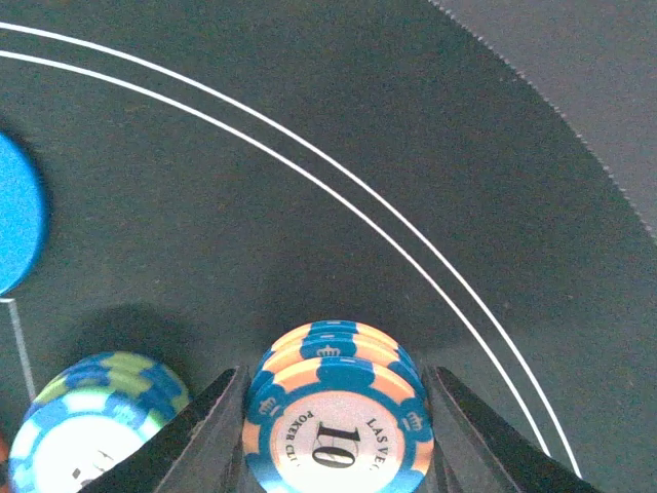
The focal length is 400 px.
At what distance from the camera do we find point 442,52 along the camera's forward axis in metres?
0.101

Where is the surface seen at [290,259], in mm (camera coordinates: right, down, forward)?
(-9, 3, 106)

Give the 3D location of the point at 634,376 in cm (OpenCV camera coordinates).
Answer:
(8.7, 3.6, 11.1)

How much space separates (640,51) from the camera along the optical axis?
103 mm

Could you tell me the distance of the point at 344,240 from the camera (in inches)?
4.17

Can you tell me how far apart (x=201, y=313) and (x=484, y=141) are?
87mm

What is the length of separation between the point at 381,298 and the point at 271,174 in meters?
0.044

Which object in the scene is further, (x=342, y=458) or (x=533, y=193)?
(x=533, y=193)

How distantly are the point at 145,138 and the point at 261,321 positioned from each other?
57mm

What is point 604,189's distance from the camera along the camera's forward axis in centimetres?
10.5

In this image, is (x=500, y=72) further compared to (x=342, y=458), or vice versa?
(x=500, y=72)

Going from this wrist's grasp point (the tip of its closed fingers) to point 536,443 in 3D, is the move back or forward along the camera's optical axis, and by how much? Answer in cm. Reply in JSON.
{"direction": "forward", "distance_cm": 1.7}

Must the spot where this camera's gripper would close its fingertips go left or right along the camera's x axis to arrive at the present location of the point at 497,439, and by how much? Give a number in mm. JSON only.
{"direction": "right", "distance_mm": 22}

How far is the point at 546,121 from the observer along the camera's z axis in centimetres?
10.3

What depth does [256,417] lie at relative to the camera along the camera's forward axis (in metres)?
0.066

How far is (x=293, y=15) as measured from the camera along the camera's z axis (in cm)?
10.0

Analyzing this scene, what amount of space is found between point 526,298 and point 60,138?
0.130m

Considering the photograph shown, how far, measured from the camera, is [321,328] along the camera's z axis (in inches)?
3.53

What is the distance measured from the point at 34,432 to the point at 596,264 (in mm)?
148

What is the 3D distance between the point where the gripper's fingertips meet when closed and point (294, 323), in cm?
2.1

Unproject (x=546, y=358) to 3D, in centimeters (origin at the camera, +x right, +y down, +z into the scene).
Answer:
(6.1, 3.1, 11.0)

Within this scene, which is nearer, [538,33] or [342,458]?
[342,458]

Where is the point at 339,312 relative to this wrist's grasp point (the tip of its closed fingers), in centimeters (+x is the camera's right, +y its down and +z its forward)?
(0.1, -1.6, 1.3)

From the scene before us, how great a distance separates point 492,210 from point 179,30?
3.64 inches

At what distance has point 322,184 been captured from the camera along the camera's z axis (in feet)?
0.342
